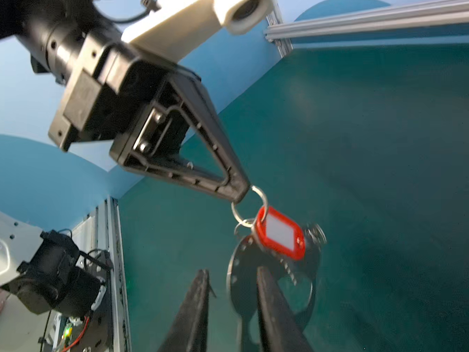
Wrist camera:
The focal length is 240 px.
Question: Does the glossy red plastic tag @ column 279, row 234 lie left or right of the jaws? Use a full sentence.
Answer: With respect to the fingers, the glossy red plastic tag @ column 279, row 234 is located on the right.

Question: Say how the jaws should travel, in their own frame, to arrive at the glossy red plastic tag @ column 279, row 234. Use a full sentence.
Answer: The fingertips will meet the glossy red plastic tag @ column 279, row 234 after a gripper-frame move of 3.2 cm right, 2.5 cm down and 4.5 cm forward.

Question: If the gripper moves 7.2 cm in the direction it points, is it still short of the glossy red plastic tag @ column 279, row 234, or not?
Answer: nope

